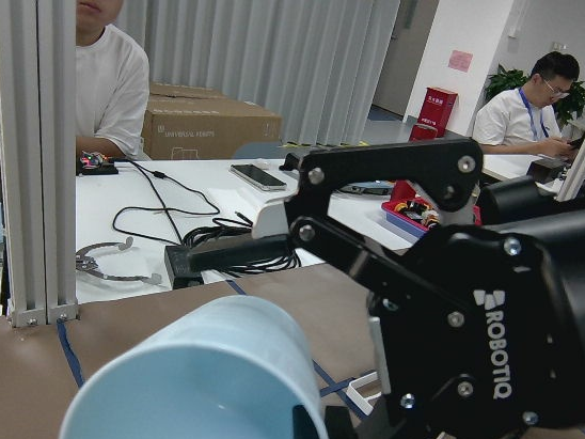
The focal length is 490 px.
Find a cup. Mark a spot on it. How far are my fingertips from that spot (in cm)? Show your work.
Where the fingertips would meet: at (328, 436), depth ≈ 16.0 cm
Cup: at (191, 406), depth ≈ 20.2 cm
Ahead = object depth − fingertip depth = 20.2 − 16.0 = 4.2 cm
Right of the fingertips ≈ -5.3 cm
Down from the fingertips ≈ 0.3 cm
Distance = √(ahead² + right² + down²) = √(4.2² + (-5.3)² + 0.3²) = 6.8 cm
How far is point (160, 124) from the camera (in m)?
2.79
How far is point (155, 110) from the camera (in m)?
2.79
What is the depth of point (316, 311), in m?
0.69
